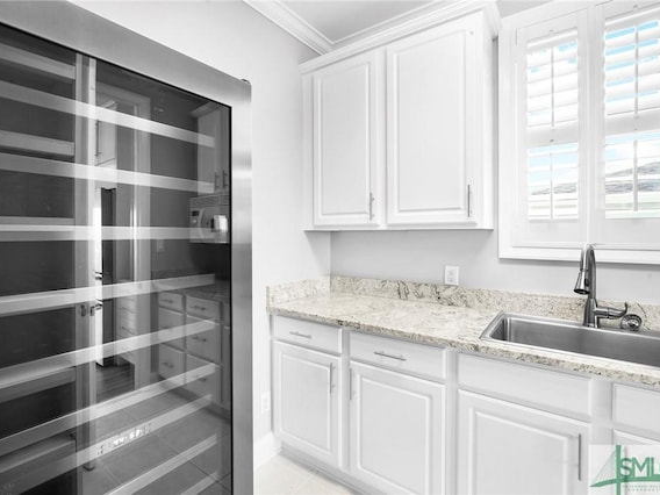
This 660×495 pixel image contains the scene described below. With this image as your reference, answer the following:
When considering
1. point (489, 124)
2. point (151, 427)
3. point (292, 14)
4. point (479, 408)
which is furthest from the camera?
point (292, 14)

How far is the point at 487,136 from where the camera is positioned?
1.75m

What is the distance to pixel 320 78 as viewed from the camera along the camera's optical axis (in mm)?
2236

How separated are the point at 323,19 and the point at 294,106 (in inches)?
21.5

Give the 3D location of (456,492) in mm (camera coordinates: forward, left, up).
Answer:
(1473, -535, -1038)

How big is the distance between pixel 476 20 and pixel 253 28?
1.19 metres

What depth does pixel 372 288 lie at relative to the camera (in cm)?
237

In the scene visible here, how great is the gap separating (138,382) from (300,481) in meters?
1.42

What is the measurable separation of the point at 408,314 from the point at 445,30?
4.78 ft

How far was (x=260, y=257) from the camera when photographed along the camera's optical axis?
204 cm

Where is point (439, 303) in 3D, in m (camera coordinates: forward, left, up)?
(2.10, -0.66, -0.34)

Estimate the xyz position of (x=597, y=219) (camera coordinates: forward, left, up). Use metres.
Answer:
(1.67, -1.29, 0.14)

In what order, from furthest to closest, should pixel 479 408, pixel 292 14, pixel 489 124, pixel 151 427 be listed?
pixel 292 14 > pixel 489 124 > pixel 479 408 > pixel 151 427

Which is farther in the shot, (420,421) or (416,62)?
(416,62)

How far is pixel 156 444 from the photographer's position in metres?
0.88

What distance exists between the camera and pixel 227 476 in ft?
3.38

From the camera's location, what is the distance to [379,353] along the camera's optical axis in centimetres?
164

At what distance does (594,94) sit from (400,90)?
0.93 metres

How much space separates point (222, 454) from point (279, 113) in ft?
6.03

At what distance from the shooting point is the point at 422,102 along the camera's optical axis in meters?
1.85

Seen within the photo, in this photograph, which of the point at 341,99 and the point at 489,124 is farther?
the point at 341,99

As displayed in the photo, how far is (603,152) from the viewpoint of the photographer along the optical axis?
164 centimetres

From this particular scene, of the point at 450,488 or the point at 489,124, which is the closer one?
the point at 450,488
